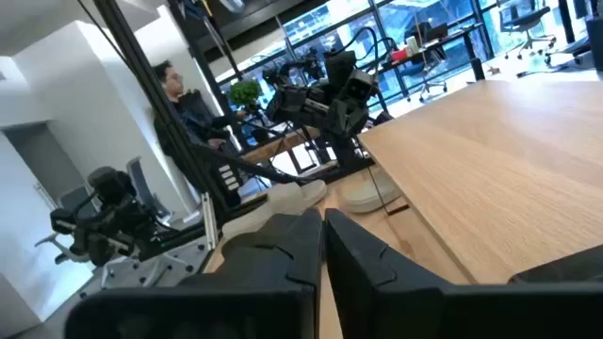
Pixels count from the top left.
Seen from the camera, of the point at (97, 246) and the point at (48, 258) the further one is the point at (48, 258).
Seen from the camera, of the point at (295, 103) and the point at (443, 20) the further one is the point at (443, 20).
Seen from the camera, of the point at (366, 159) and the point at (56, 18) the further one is the point at (56, 18).
